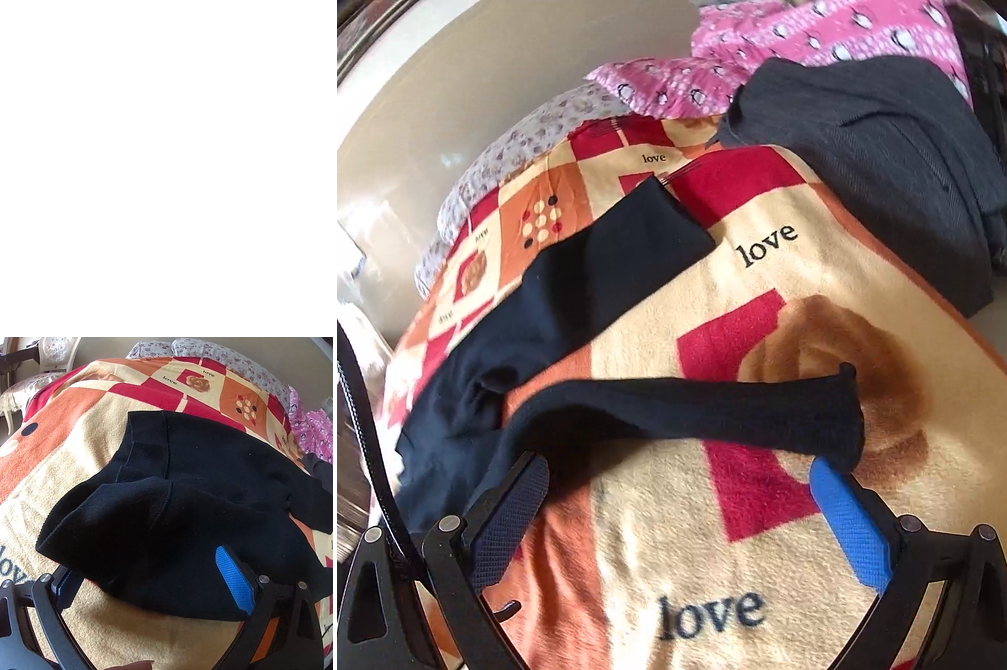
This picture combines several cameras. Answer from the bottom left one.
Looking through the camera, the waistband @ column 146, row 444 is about 7.5 inches away.
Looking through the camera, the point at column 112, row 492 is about 3.9 inches away.
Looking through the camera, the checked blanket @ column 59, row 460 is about 6.0 inches away.
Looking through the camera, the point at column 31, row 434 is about 6.3 inches away.
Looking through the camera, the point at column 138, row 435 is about 7.8 inches away.
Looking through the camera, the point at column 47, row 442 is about 6.3 inches away.
